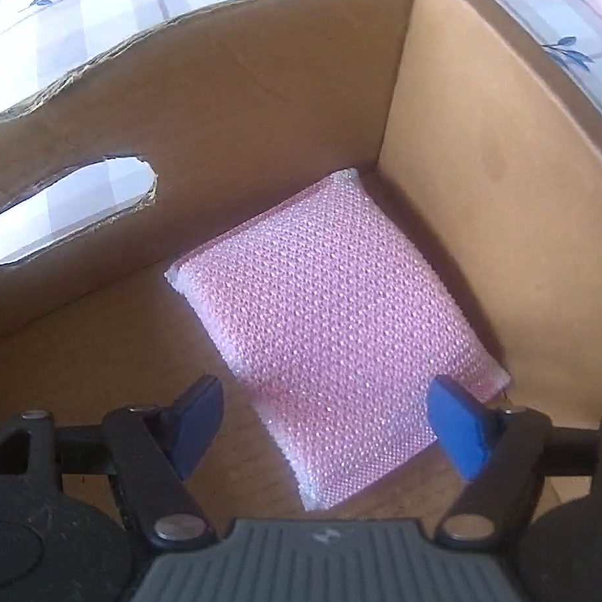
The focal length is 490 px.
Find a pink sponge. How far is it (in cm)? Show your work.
Location: (326, 313)
Opposite edges: (245, 389), (435, 274)
Size in the image = √((435 - 245)² + (389 - 274)²) = 222 px
Physical size ≈ 7.4 cm
Depth = focal length × physical size / size in the image = 490 × 7.4 / 222 = 16.3 cm
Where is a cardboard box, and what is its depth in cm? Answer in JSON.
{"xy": [398, 74], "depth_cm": 16.0}
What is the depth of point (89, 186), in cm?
22.6
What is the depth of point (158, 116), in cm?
13.4
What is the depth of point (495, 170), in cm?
13.3
